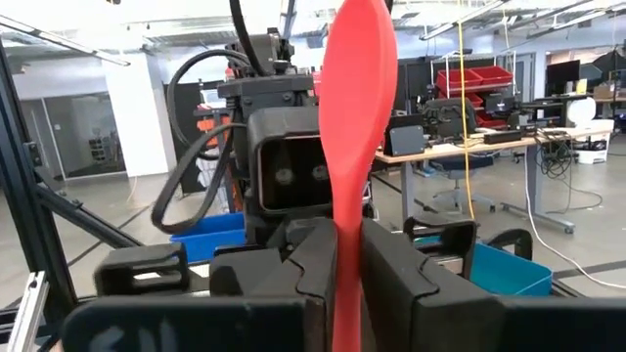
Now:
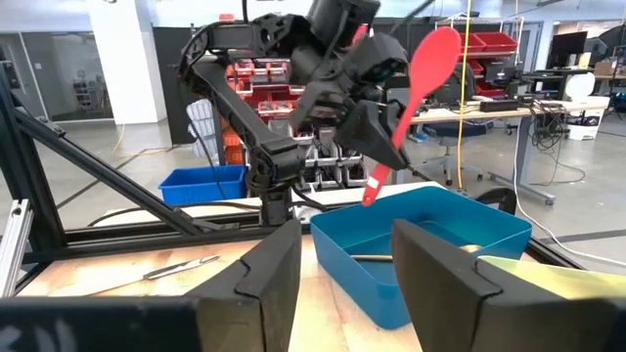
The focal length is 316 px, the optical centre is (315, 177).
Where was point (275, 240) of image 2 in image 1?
on the gripper
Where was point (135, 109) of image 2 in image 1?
[147, 161]
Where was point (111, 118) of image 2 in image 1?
[123, 171]
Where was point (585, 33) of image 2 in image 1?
[578, 61]
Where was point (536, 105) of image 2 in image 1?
[540, 133]
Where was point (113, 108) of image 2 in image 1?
[126, 161]
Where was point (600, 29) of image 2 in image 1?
[592, 55]
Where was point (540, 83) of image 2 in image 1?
[541, 111]
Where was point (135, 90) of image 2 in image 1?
[147, 143]
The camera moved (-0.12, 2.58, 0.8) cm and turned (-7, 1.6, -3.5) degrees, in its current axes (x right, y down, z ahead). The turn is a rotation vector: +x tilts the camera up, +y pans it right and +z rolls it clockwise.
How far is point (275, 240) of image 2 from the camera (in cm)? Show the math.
Same point in image 1: it moves with the camera, so can't triangulate
Depth by eye ≈ 8.7 cm
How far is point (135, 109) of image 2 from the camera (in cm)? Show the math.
Same point in image 1: (147, 161)
Lens distortion: small
With the camera's turn undone = (147, 161) rotated by (7, -1.6, 3.5) degrees = (135, 110)
Shift in y = 110 - 109 = 1 px, too small to triangulate
Depth by eye ≈ 479.4 cm
